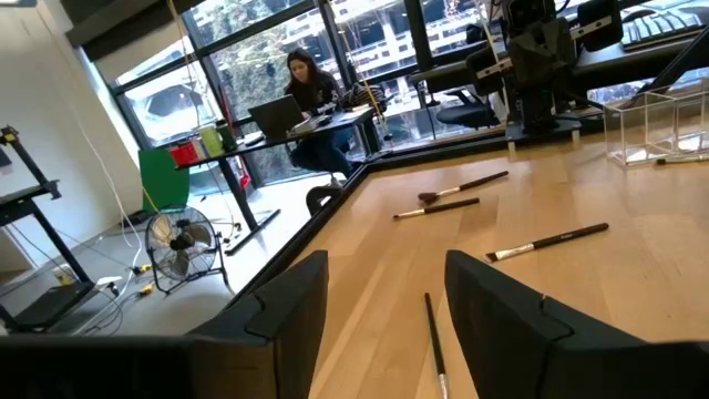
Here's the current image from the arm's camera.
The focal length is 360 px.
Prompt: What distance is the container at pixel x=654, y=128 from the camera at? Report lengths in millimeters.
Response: About 499 mm from the camera.

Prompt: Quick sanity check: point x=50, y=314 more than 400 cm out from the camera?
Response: No

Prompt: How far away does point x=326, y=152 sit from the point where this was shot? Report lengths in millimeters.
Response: The depth is 2671 mm.

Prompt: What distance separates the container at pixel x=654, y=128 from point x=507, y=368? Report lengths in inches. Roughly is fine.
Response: They're about 23 in apart.

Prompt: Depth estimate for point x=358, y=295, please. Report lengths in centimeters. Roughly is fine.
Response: Estimated at 42 cm.

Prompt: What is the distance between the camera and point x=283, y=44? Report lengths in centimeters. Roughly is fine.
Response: 367 cm, roughly.

